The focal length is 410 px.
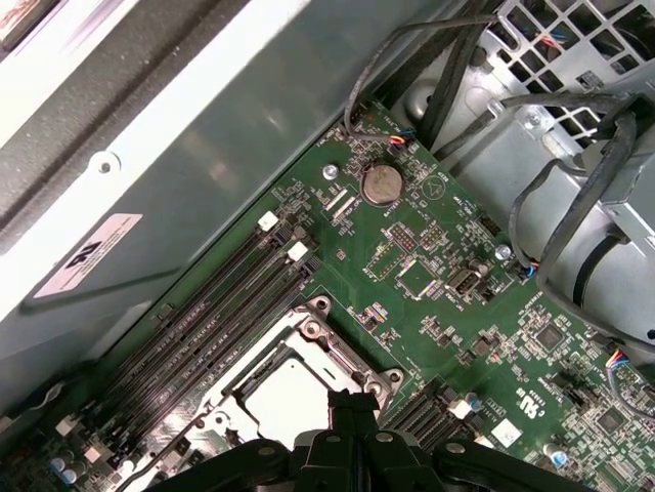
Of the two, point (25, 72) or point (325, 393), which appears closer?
point (325, 393)

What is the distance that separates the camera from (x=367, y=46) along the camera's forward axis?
15.8cm

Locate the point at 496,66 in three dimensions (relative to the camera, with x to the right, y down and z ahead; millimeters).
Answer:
(92, -101, 219)

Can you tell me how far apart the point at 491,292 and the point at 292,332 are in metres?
0.11

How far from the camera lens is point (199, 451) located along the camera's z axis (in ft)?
0.71

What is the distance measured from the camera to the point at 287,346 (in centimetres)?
21.4

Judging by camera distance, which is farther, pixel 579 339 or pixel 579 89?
pixel 579 339

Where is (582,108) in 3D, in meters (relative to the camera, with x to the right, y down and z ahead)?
(0.124, -0.069, 0.194)

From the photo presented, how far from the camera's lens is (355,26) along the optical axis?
0.426ft

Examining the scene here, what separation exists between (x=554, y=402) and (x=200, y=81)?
0.24 m

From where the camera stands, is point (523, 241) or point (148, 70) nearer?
point (148, 70)

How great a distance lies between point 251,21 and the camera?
64 mm

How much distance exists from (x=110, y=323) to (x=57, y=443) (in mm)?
84

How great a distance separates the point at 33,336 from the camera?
4.79 inches

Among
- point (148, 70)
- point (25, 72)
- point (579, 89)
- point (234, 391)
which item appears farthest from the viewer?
point (25, 72)

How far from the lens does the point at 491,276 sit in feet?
0.71

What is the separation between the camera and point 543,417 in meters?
0.22

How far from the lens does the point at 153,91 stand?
0.211ft

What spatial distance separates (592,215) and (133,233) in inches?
8.97

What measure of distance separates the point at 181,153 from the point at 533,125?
0.650 feet

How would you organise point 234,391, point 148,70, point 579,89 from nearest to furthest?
point 148,70
point 579,89
point 234,391

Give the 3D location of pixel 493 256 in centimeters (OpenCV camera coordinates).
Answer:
(8.8, 0.3, 21.5)
